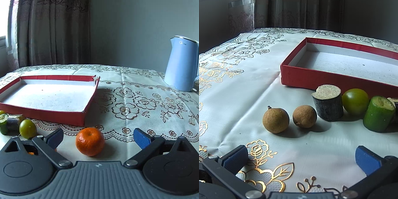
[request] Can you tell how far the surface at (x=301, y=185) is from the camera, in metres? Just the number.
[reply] 0.118
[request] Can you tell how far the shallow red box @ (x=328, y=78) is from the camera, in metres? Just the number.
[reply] 0.222
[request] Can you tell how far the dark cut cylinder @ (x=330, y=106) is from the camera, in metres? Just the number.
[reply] 0.182
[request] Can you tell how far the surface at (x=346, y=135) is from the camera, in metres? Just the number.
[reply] 0.172
